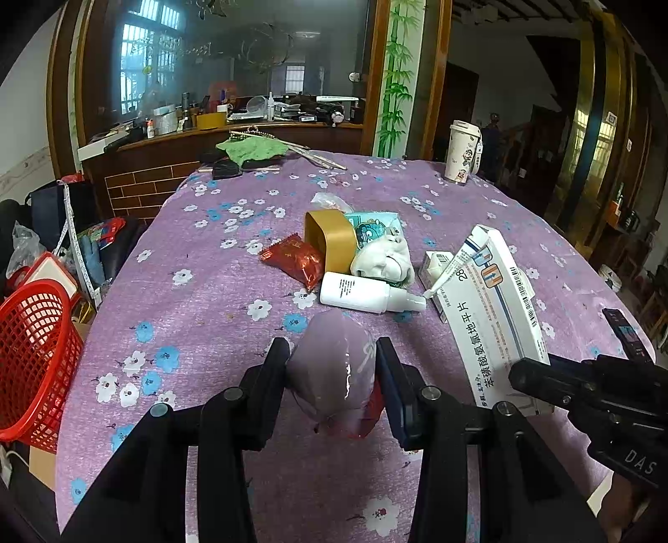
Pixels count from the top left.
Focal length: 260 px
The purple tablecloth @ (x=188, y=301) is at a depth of 222 mm.
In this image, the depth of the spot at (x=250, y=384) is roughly 84 mm.
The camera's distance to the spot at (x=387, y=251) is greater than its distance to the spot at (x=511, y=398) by 115 mm.
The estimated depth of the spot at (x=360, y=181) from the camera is 523 mm.
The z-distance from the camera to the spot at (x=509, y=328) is 116 mm.
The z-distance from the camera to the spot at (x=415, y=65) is 759 mm.
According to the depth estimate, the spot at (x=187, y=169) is 746 mm from the camera.
